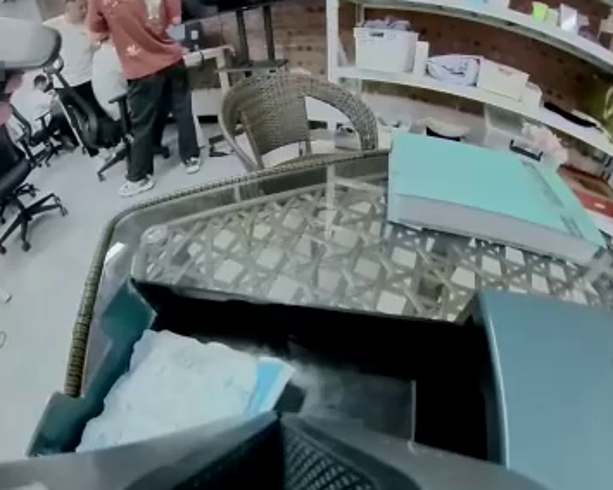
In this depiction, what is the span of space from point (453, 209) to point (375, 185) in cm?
12.1

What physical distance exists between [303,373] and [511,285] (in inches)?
8.79

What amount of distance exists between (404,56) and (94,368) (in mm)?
1643

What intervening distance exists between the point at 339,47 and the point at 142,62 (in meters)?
1.122

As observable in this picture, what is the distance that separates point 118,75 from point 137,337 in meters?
2.165

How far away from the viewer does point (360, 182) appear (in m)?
0.348

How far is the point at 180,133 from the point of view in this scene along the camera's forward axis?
164.5 centimetres

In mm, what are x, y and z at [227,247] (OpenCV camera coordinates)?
(-83, 1, 268)

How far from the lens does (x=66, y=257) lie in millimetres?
1245

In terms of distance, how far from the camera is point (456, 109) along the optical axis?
1668 mm

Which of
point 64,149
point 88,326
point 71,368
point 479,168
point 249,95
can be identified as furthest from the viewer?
point 64,149

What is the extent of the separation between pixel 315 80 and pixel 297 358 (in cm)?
101.3

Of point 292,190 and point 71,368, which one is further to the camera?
point 292,190

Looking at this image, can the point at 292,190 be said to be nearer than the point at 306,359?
No

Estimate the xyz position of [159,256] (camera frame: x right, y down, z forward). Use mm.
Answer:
(-160, 9, 260)

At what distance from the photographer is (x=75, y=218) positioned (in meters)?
1.521

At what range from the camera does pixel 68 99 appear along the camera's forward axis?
1.327m

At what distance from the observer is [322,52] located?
73.13 inches

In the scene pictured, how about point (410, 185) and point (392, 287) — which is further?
point (410, 185)

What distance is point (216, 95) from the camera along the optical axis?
7.944ft

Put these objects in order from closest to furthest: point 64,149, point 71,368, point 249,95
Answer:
point 71,368
point 249,95
point 64,149

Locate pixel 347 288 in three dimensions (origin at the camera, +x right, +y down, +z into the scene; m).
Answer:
(0.037, 0.038, 0.228)

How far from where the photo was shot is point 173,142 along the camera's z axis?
223.3cm
